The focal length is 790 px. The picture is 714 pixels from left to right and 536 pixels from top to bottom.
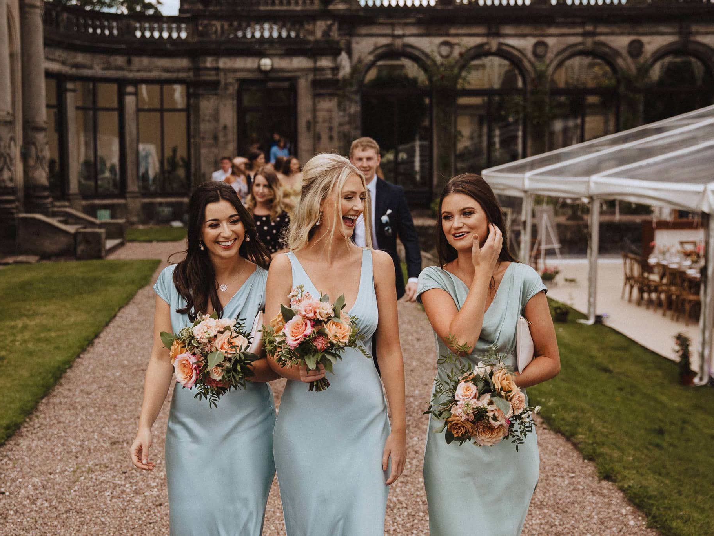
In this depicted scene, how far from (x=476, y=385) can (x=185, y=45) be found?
73.3 feet

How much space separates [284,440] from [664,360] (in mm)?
8450

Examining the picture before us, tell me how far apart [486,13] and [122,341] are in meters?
18.2

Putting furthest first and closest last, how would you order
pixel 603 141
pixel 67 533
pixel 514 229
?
1. pixel 514 229
2. pixel 603 141
3. pixel 67 533

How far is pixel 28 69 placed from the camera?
18547mm

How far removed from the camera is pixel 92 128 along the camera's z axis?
2336cm

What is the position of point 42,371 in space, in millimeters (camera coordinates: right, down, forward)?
(-3108, 1025, 7790)

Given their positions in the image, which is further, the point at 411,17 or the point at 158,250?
the point at 411,17

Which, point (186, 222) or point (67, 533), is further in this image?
point (186, 222)

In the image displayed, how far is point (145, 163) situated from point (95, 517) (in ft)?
67.9

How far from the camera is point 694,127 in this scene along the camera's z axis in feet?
45.0

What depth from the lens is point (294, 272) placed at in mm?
3121

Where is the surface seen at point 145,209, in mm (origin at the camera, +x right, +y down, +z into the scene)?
(-6376, -1776, 23805)

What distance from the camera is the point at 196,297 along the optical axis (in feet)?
10.6

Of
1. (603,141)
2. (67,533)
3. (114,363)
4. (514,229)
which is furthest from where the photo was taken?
(514,229)

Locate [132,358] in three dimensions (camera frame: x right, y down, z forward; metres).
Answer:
(-2.43, 0.98, 8.54)

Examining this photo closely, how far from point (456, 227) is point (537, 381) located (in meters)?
0.66

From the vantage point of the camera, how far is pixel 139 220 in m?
23.8

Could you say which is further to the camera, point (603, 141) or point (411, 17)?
point (411, 17)

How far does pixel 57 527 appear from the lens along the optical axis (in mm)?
4585

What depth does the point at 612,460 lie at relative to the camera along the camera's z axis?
5856 millimetres

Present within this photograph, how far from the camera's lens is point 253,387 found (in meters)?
3.22

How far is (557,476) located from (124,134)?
2075cm
